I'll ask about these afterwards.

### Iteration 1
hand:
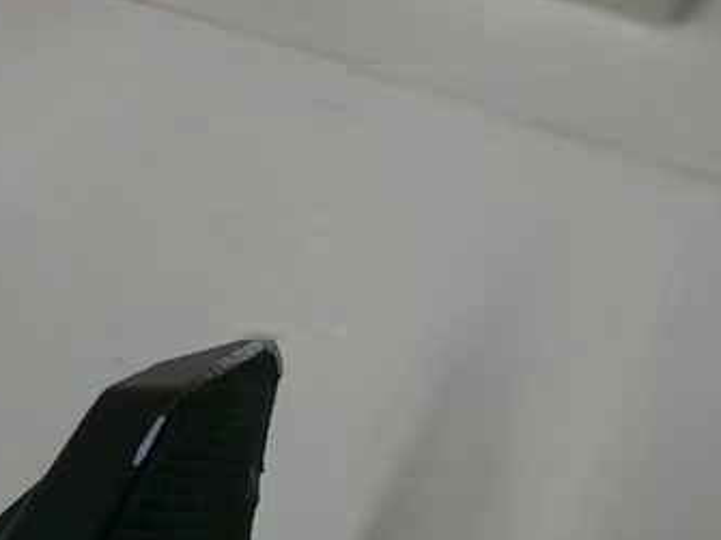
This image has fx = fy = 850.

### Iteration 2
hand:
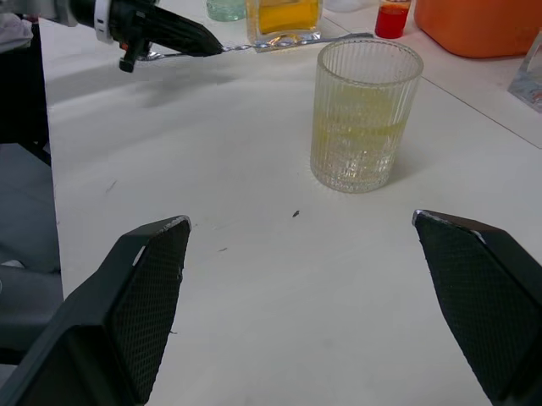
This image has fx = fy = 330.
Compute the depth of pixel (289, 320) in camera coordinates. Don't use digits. nineteen centimetres
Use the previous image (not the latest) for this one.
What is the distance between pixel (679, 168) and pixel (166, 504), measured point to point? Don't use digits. twenty-one centimetres
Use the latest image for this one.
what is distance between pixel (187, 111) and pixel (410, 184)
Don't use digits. twenty-three centimetres
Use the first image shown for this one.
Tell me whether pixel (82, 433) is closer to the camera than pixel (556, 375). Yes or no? yes
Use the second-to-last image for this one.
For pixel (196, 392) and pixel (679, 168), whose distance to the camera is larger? pixel (679, 168)
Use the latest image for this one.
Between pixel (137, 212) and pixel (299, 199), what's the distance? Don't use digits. twelve centimetres
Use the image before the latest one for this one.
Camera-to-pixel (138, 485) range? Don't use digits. seven centimetres
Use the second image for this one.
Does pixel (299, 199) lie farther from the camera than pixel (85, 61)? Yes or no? no
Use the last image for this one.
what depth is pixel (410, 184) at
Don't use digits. twenty-seven centimetres
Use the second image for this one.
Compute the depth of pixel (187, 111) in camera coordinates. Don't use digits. thirty-four centimetres
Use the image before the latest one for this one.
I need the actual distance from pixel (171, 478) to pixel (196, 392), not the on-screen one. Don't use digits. one centimetre
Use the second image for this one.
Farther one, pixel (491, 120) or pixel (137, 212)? pixel (491, 120)
